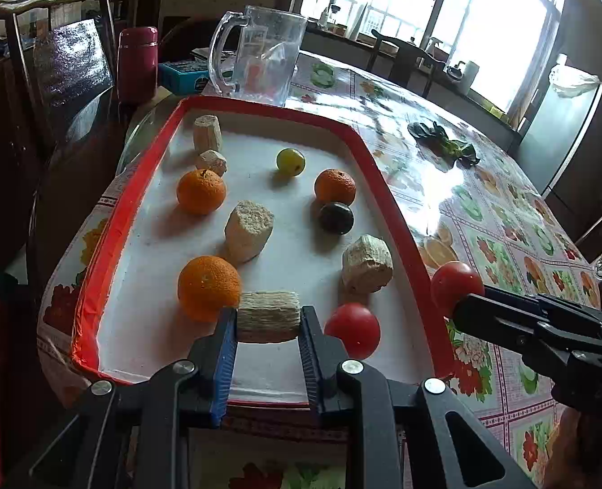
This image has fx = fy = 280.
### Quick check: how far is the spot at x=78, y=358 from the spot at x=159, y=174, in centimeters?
~16 cm.

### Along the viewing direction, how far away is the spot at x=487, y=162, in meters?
~0.51 m.

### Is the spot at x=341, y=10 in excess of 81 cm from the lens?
Yes.

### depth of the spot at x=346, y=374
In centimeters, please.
~8 cm.

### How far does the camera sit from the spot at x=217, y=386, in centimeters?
~7 cm.

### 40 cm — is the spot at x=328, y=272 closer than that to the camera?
Yes.

